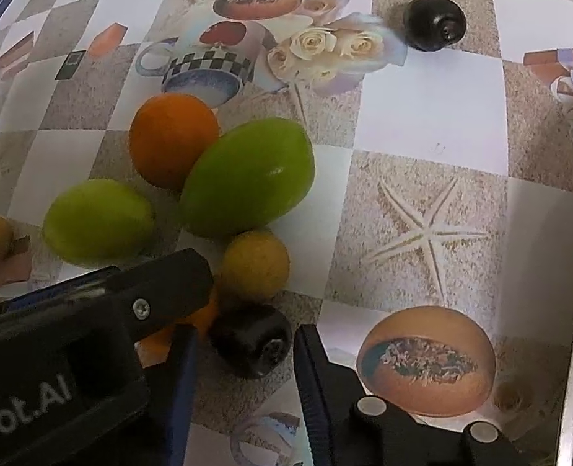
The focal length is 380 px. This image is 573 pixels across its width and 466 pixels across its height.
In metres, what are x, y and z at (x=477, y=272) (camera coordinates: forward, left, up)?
(0.129, -0.072, -0.014)

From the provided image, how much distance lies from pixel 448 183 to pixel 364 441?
0.342 feet

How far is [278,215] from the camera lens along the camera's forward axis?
13.5 centimetres

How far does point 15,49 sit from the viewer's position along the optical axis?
244 millimetres

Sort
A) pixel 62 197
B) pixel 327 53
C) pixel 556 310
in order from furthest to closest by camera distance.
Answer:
pixel 327 53
pixel 62 197
pixel 556 310

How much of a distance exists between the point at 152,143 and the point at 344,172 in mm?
76

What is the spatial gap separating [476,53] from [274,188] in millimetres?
120

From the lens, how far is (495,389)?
0.382ft

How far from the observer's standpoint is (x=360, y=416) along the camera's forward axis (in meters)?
0.07

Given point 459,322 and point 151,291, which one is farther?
point 459,322

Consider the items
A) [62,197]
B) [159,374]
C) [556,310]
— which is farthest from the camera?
[62,197]

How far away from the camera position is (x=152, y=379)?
8.6 centimetres

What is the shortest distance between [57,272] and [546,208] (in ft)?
0.76

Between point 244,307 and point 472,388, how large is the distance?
89 millimetres

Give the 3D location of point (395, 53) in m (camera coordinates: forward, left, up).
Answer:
(0.158, -0.052, 0.082)

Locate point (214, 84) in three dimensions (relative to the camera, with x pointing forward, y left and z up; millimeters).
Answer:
(176, 35, 74)

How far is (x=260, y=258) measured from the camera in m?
0.13

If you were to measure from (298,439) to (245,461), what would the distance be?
2.3 centimetres

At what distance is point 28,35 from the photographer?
0.24m

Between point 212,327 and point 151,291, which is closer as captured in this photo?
point 151,291

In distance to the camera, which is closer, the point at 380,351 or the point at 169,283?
the point at 169,283

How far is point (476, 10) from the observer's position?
15.4cm

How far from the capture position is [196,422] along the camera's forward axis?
13.6cm
